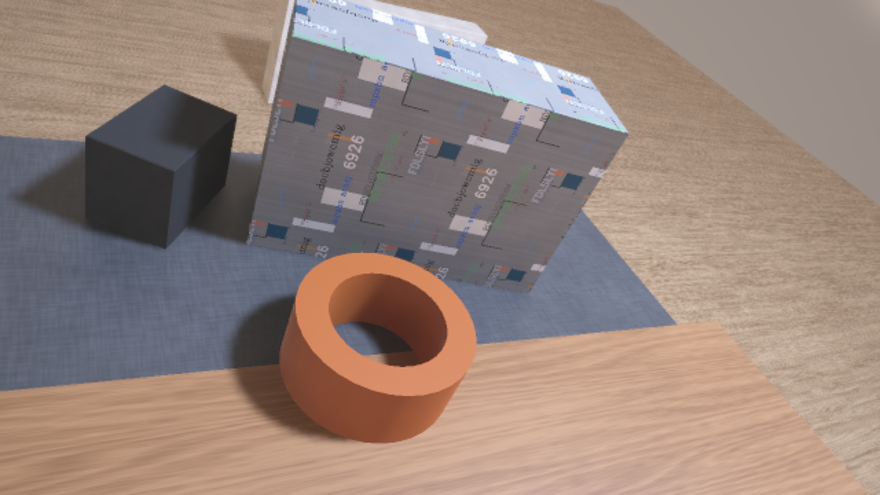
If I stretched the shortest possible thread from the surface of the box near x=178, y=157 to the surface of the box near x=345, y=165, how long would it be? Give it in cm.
2
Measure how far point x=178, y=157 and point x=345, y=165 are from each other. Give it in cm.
11
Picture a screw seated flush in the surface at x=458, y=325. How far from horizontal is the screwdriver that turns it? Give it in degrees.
90
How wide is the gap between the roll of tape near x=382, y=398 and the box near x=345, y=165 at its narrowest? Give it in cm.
4
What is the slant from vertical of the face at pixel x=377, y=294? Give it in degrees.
0
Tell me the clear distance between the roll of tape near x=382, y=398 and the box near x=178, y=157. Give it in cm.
10
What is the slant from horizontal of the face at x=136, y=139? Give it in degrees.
0
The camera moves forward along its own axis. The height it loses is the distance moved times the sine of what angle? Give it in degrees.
36
